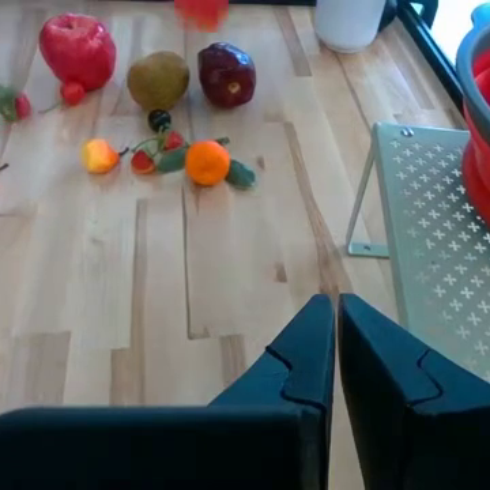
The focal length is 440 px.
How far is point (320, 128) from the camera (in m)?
0.524
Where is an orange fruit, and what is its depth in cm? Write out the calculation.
Location: (206, 161)
Edge pixels: (208, 140), (208, 185)
Size in the image = 185 − 140 = 45 px
True size ≈ 4.3 cm
Distance from the camera = focal length × true size ÷ size in the image = 440 × 4.3 ÷ 45 = 42.0 cm
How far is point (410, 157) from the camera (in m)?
0.303
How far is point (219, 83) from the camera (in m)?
0.491
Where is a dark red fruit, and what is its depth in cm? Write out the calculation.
Location: (227, 72)
Edge pixels: (226, 44), (226, 106)
Size in the image = 106 − 44 = 62 px
True size ≈ 6.8 cm
Distance from the camera = focal length × true size ÷ size in the image = 440 × 6.8 ÷ 62 = 48.3 cm
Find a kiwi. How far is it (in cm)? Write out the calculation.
Location: (158, 76)
Edge pixels: (127, 81), (188, 81)
Size in the image = 188 − 127 = 61 px
True size ≈ 6.5 cm
Distance from the camera = focal length × true size ÷ size in the image = 440 × 6.5 ÷ 61 = 46.9 cm
